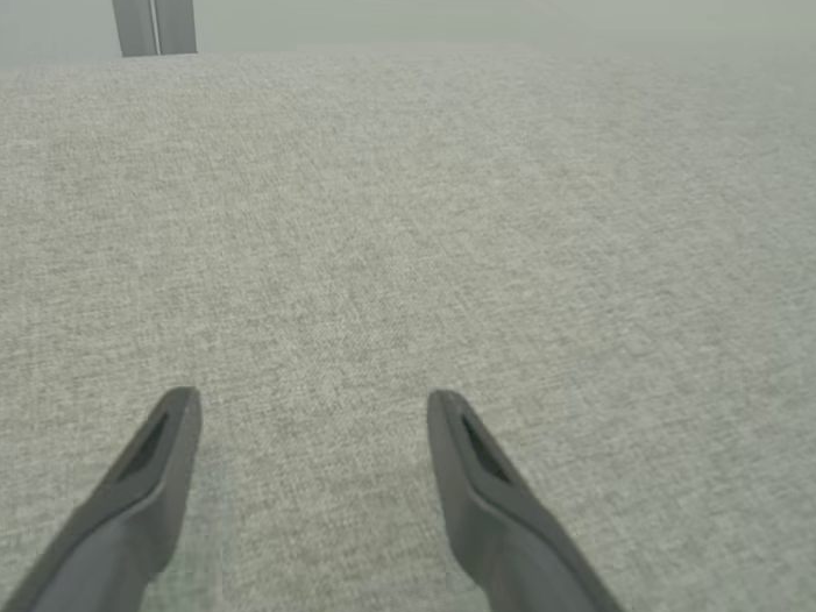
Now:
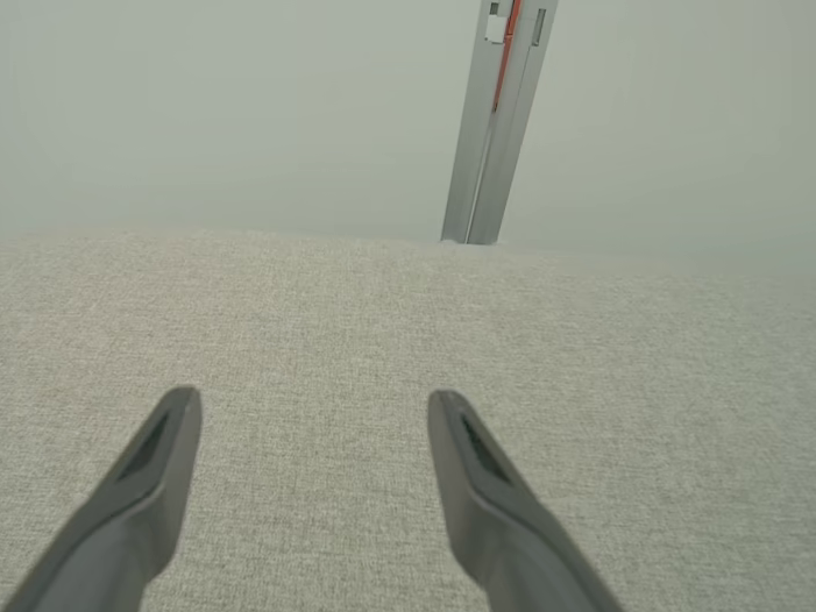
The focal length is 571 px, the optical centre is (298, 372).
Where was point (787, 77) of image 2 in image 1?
out of view
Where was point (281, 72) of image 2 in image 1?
out of view
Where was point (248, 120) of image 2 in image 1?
out of view
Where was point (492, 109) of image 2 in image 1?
out of view
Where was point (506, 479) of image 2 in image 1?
on the gripper
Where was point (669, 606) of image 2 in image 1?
out of view
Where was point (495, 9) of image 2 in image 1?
out of view
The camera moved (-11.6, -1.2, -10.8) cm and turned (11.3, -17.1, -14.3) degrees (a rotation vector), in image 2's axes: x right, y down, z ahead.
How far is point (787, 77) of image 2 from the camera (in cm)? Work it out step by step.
Match in image 1: out of view, so can't triangulate
Depth ≈ 58.5 cm
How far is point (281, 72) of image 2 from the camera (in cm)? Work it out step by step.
Match in image 1: out of view, so can't triangulate
Depth ≈ 64.2 cm
